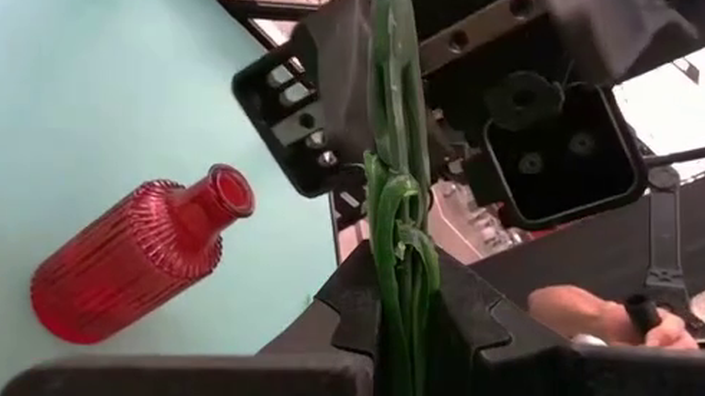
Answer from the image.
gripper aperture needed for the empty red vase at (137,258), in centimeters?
5.5 centimeters
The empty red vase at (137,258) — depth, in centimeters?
22.5 centimeters
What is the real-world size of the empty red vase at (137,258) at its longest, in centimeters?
13.1 centimeters
